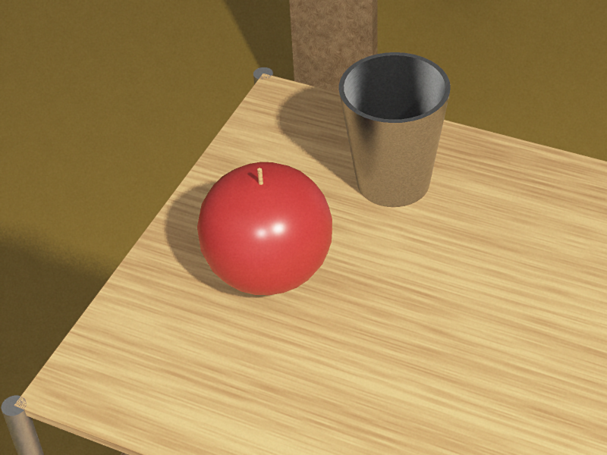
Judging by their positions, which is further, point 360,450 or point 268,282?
point 268,282

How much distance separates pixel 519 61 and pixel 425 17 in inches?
10.40

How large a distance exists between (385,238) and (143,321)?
0.153 metres

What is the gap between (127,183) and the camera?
255.3cm

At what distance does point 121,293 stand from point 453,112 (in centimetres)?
200.1

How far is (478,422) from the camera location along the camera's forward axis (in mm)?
656

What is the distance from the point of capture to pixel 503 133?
261.1 cm

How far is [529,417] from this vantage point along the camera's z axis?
656mm

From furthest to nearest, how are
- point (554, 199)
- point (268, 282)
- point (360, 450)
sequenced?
1. point (554, 199)
2. point (268, 282)
3. point (360, 450)

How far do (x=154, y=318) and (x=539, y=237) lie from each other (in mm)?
233

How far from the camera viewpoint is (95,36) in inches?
114.58

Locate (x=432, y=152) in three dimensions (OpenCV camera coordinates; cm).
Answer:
(7.7, -4.5, 74.5)

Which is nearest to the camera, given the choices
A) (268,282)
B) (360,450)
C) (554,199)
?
(360,450)

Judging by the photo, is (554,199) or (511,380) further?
(554,199)

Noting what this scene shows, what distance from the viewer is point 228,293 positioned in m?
0.726

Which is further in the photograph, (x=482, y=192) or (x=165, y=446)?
(x=482, y=192)

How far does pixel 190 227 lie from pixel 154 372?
4.44 inches

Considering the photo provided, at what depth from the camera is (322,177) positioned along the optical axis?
79.3 centimetres

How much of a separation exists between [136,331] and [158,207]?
1.805 metres

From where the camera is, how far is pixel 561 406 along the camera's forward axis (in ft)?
2.166

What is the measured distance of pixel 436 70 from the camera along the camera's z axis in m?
0.742

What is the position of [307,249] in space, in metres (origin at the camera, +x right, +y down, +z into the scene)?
(0.002, 0.012, 0.686)

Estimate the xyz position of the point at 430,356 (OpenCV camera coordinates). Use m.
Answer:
(0.070, 0.071, 0.688)
